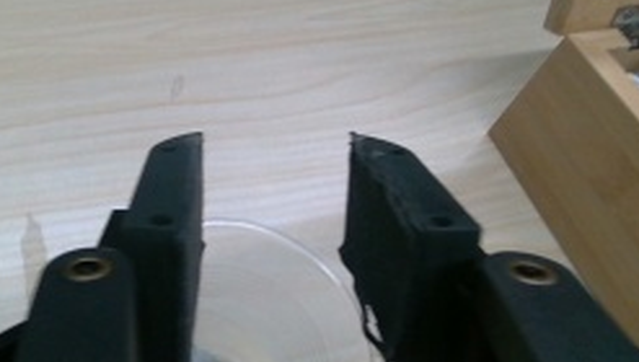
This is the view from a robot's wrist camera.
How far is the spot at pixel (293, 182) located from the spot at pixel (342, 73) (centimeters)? 8.5
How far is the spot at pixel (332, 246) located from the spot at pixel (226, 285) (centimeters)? 5.4
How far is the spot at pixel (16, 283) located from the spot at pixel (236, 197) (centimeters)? 10.5
